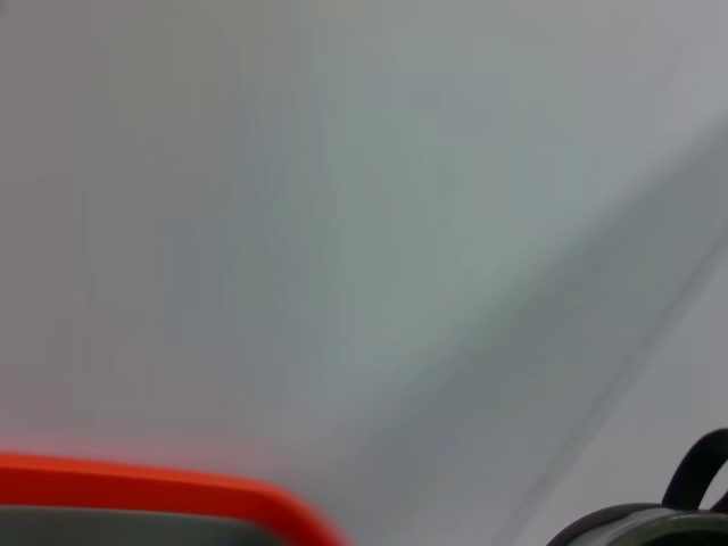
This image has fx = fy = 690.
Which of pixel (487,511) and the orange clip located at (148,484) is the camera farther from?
pixel (487,511)
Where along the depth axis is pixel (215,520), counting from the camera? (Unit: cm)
43.1 centimetres
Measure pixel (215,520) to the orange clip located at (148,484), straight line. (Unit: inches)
2.4 inches
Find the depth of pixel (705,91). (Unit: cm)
59.4 centimetres
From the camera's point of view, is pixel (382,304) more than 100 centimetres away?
no
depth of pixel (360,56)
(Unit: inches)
13.3 inches
